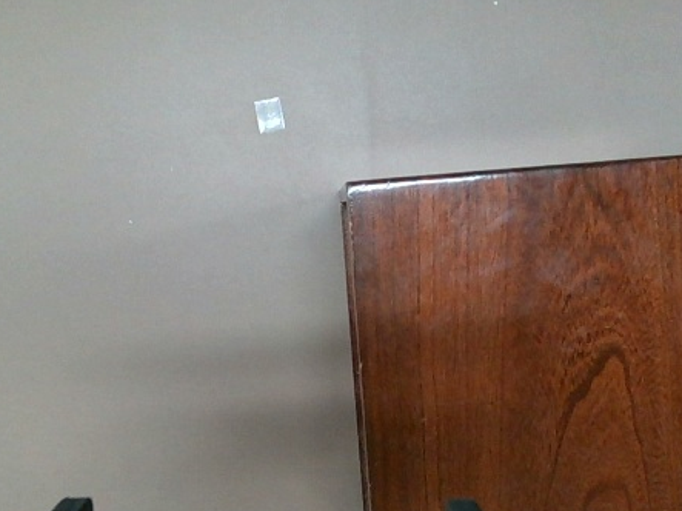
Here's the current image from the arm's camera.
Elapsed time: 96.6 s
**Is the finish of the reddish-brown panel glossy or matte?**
glossy

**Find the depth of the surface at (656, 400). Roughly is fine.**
378 millimeters

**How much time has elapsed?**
96.6 s

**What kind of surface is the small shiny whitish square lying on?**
a plain grey surface

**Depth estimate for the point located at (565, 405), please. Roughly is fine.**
376 millimeters

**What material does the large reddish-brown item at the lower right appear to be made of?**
wood

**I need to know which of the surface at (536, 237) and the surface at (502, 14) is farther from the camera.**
the surface at (502, 14)

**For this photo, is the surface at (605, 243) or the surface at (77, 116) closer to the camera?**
the surface at (605, 243)

